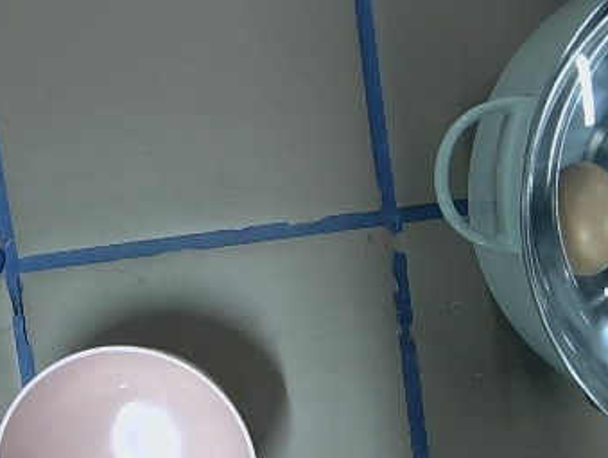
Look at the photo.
[request] i need the depth for the spot at pixel (x=366, y=349)
Report lengths in inches.
[reply] The camera depth at the spot at pixel (x=366, y=349) is 20.3 inches.
[request] Depth estimate for the spot at pixel (x=78, y=26), please. Report lengths in inches.
[reply] The distance between the camera and the spot at pixel (x=78, y=26) comes out to 20.0 inches.
[request] what is distance of the spot at pixel (x=309, y=189) to the camera
Report lengths in inches.
[reply] From where the picture was taken, the spot at pixel (x=309, y=189) is about 20.1 inches away.
